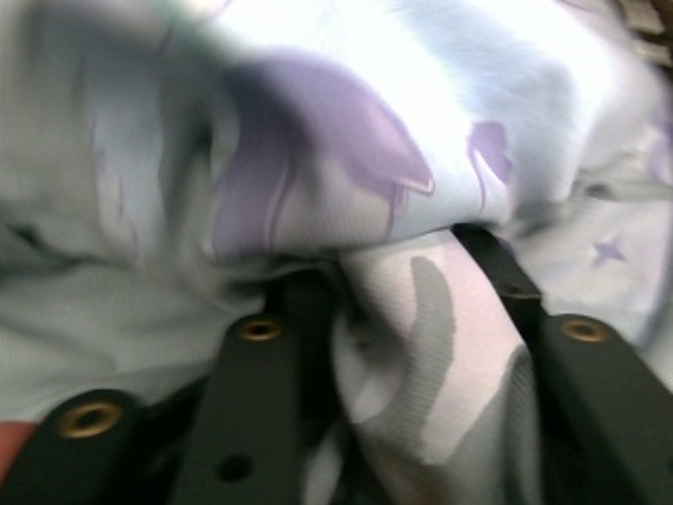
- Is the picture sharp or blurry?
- Blurry, especially towards the edges
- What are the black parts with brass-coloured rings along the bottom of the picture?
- The gripper's fingers
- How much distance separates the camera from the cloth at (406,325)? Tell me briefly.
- 7.1 centimetres.
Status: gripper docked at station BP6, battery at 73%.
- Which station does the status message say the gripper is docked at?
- The gripper is docked at station BP6.
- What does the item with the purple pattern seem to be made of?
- It seems to be made of soft fabric.
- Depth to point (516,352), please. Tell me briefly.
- Its depth is about 7.2 centimetres.
